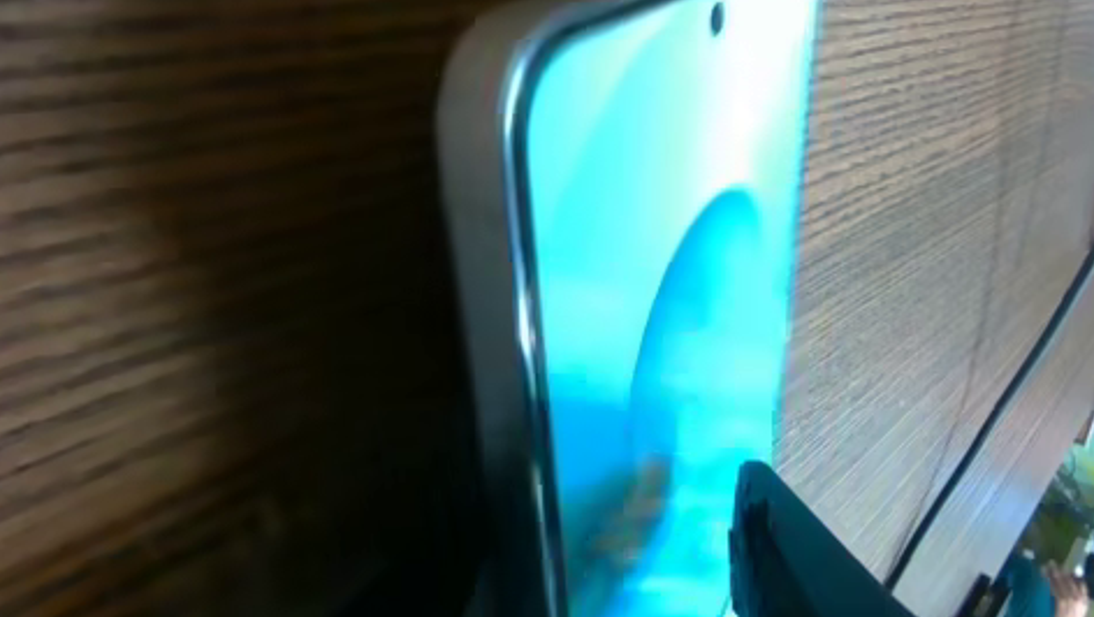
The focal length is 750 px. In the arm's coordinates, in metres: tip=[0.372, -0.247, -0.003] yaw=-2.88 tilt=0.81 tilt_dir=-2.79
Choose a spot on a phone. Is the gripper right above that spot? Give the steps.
Phone: pixel (626, 98)
Going straight down, the gripper lands at: (617, 501)
Gap right in the image ≈ -0.006 m
Gap up in the image ≈ 0.053 m
Image right, in the arm's axes = (cos(yaw), sin(yaw)) = (cos(-2.88), sin(-2.88)) = (-0.966, -0.259)
Image up, in the arm's axes = (-sin(yaw), cos(yaw)) = (0.259, -0.966)
Move = gap right * image right + gap up * image up = -0.006 * (-0.966, -0.259) + 0.053 * (0.259, -0.966) = (0.020, -0.050) m
New position = tip + move = (0.372, -0.247) + (0.020, -0.050) = (0.392, -0.297) m
Length of the move = sqrt(0.020^2 + (-0.050)^2) = 0.054 m
Lined up (within 0.02 m)? 0.054 >= 0.02, so no
